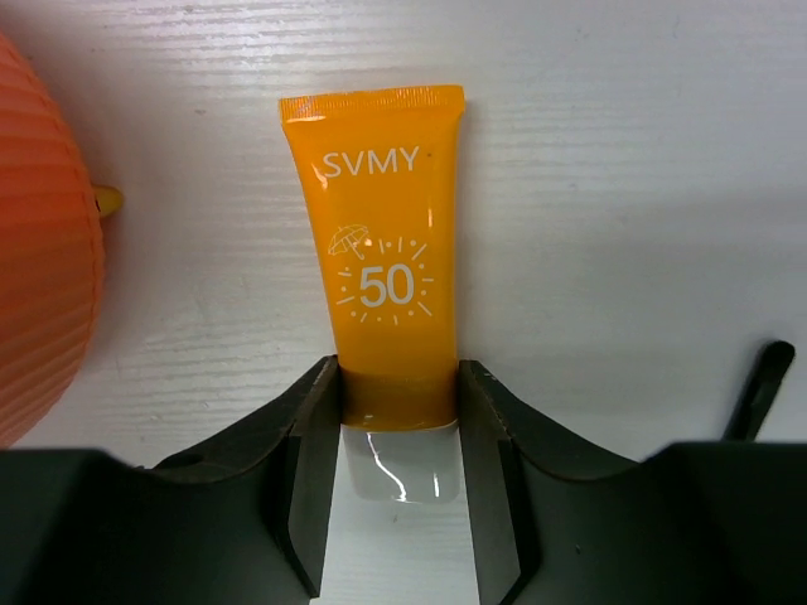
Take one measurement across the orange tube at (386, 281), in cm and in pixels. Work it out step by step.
Physical size ≈ 11.8 cm
Opposite edges: (370, 91), (405, 503)
Size in pixels = sqrt((405 - 370)^2 + (503 - 91)^2) = 413 px
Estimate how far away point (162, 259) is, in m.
0.15
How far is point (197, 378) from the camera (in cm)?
16.0
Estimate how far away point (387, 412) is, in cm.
13.6
